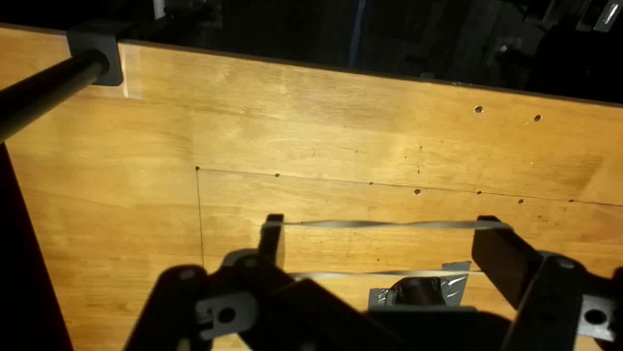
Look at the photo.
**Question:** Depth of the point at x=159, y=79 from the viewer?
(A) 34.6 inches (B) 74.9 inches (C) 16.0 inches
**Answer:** C

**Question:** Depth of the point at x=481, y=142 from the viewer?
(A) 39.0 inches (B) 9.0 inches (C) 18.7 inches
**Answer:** C

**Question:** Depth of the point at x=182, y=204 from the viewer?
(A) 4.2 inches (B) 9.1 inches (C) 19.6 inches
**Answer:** C

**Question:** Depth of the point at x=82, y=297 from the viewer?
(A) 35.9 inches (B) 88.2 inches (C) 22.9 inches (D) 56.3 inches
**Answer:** C

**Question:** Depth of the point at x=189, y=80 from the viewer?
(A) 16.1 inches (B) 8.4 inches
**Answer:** A

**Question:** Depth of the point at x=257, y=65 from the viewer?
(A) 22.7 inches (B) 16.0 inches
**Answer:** B

